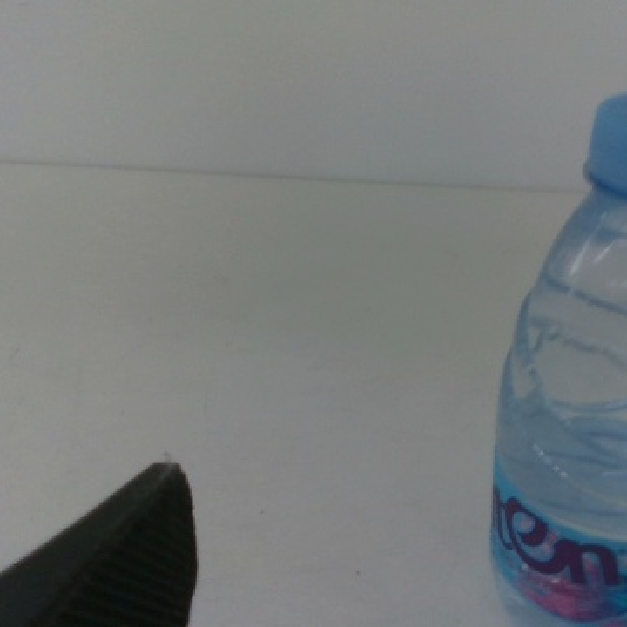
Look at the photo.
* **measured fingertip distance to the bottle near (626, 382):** 8.7 cm
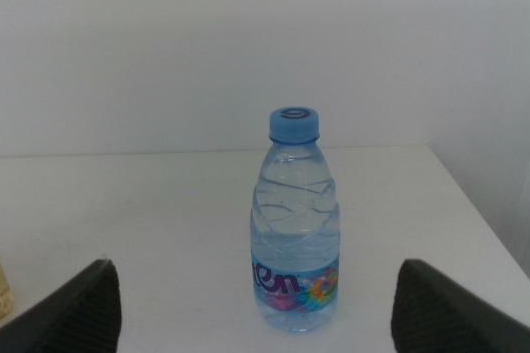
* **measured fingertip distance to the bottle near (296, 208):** 18.2 cm
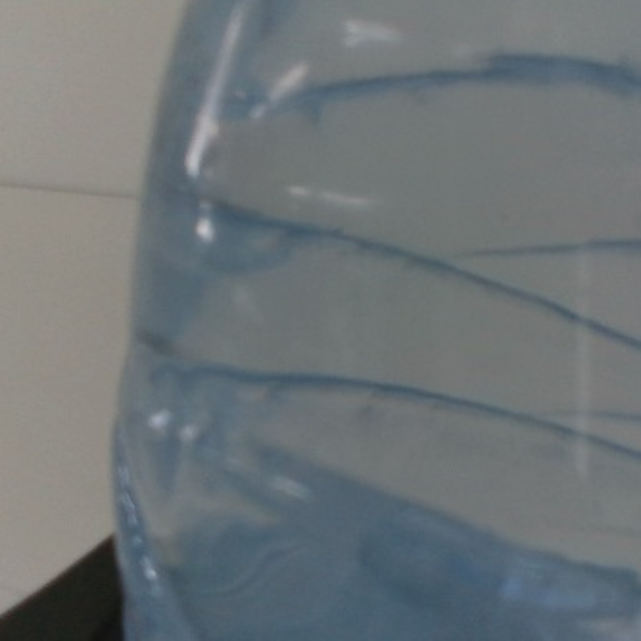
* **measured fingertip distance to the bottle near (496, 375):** 18.3 cm
